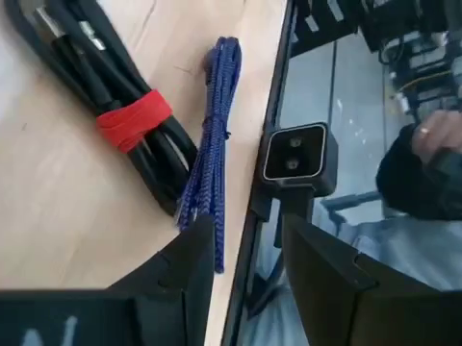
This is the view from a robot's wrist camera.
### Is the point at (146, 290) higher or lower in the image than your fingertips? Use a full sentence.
In the image, the point at (146, 290) appears lower than the fingertips.

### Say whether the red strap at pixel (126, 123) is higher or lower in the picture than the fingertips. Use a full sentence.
The red strap at pixel (126, 123) is higher in the picture.

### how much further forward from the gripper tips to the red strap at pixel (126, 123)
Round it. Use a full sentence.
The forward offset of the red strap at pixel (126, 123) from the gripper's fingertips along the gripper's pointing direction is 4 cm.

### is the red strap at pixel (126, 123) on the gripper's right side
No.

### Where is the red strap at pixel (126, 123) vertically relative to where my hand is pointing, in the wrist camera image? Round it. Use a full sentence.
For the arm to point straight at the red strap at pixel (126, 123), its up/down shift in the gripper's own frame is 3 cm up.

